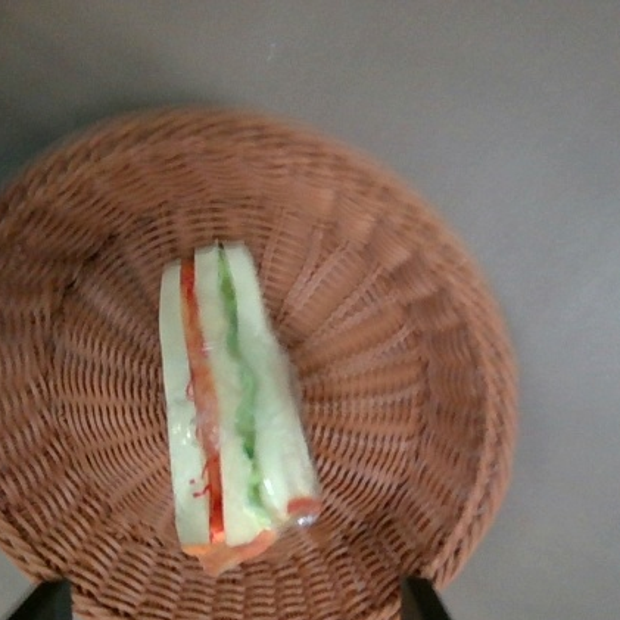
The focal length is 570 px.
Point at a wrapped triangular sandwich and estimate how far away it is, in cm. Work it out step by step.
Pixel: (231, 426)
Edges: (187, 260), (259, 553)
Apparent size = sqrt((259 - 187)^2 + (553 - 260)^2) = 302 px
Physical size ≈ 13.6 cm
Depth = focal length * physical size / apparent size = 570 * 13.6 / 302 = 25.7 cm
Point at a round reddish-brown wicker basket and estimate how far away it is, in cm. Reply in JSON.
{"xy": [33, 367], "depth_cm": 30.6}
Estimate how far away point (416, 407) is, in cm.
31.9
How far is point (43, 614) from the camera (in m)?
0.125
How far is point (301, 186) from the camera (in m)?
0.271
